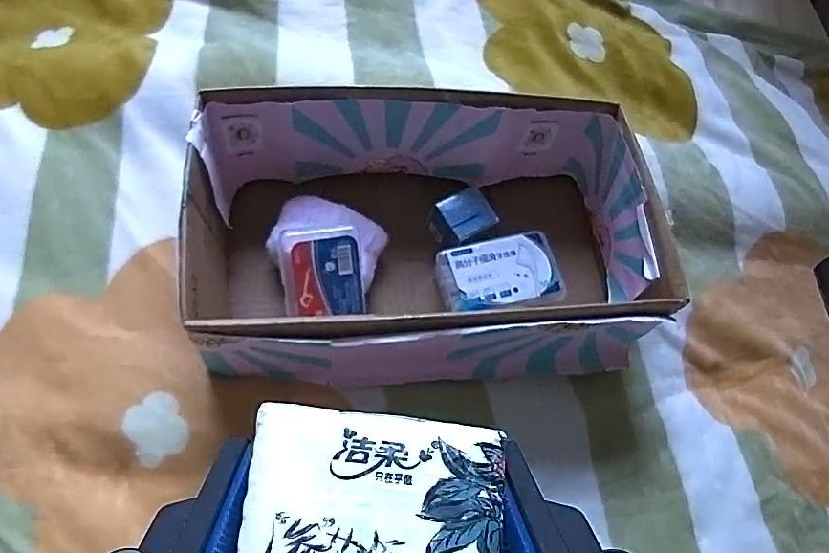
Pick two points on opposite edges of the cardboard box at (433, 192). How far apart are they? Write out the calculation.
Physical size ≈ 20.3 cm
Edges: (433, 90), (433, 379)
Apparent size = 379 − 90 = 289 px
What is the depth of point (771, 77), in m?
0.647
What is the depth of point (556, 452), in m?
0.399
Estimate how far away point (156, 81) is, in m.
0.467
